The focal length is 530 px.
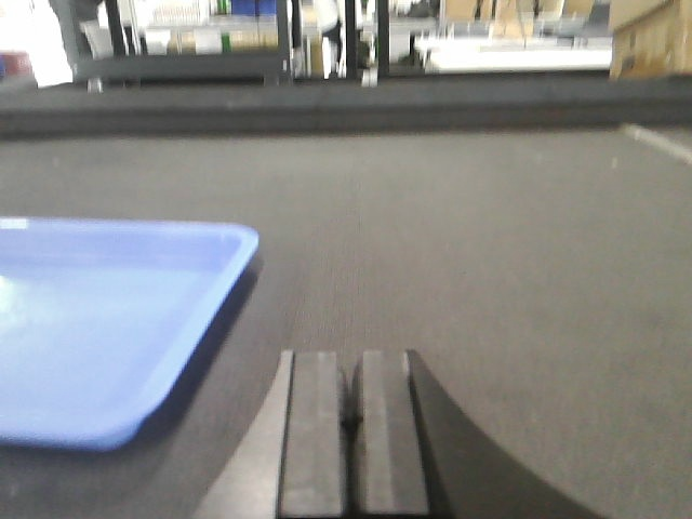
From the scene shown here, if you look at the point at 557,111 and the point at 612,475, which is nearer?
the point at 612,475

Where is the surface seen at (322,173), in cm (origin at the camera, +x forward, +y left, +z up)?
(74.8, 3.1, 9.5)

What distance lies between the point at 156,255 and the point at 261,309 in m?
0.134

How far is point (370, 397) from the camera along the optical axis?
0.096 meters

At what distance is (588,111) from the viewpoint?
0.907m

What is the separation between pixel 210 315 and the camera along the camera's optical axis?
0.354 metres

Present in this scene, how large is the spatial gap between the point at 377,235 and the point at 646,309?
24.7 cm

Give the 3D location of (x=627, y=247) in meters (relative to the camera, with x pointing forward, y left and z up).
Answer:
(0.497, -0.261, -0.005)

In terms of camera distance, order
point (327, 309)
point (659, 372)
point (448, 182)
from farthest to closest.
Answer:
point (448, 182)
point (327, 309)
point (659, 372)

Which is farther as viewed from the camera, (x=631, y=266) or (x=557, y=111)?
(x=557, y=111)

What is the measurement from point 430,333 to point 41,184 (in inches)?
23.54

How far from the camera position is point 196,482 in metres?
0.261

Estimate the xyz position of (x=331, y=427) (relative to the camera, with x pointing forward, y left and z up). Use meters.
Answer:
(0.088, 0.002, -0.031)

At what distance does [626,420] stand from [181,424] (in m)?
0.241

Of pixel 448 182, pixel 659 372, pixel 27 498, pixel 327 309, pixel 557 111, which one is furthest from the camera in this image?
pixel 557 111

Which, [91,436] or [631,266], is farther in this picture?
[631,266]

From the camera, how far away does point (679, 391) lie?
30.6cm

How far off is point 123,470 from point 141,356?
96 mm

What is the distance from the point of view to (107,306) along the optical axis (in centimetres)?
41.2

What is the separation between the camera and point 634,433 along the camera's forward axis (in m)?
0.280

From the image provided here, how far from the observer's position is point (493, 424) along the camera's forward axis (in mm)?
304

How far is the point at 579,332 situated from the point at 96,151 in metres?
0.787

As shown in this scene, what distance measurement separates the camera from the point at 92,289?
43.6 centimetres
